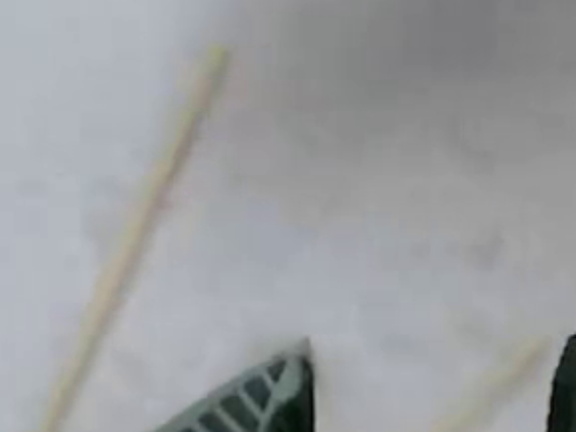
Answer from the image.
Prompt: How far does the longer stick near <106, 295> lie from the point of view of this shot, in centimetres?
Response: I'd say 27.9 cm.

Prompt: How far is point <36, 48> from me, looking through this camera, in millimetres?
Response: Around 299 mm.

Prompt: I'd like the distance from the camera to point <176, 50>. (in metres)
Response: Around 0.276 m.

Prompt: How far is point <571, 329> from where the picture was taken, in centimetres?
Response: Depth: 22.0 cm.

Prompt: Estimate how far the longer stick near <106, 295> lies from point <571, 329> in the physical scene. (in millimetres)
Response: I get 139 mm.

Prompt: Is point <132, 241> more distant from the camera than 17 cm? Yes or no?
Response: Yes

